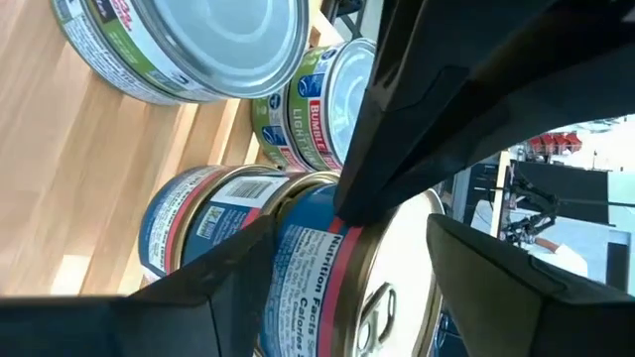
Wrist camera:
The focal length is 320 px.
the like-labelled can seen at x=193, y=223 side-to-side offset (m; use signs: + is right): -0.062
